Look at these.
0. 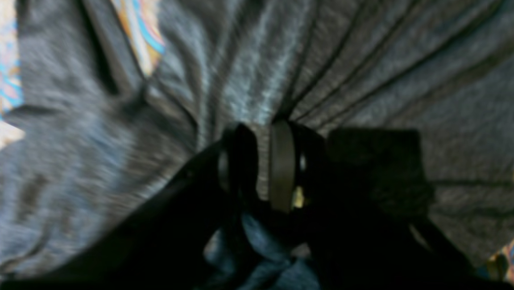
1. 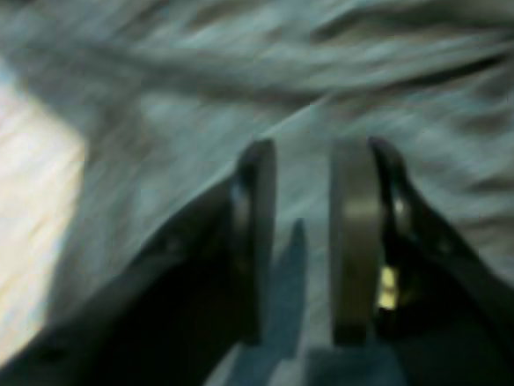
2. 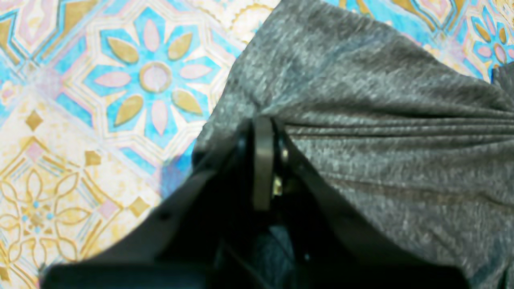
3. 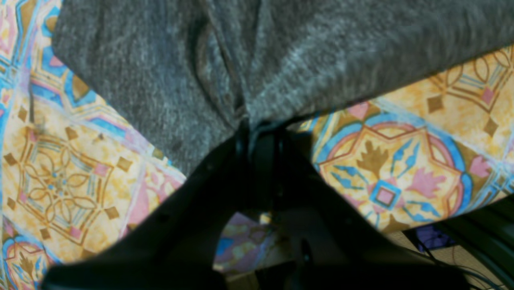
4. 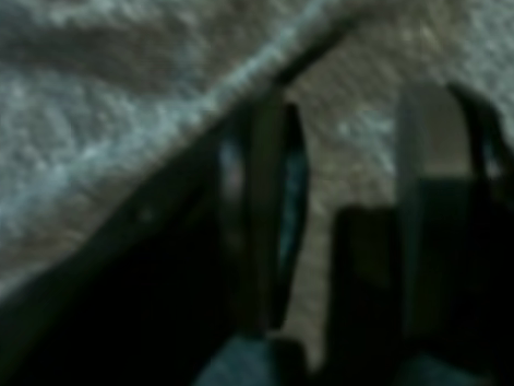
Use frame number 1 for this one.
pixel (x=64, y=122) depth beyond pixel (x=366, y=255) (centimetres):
12.4
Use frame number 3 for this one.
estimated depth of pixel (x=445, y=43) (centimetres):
10.0
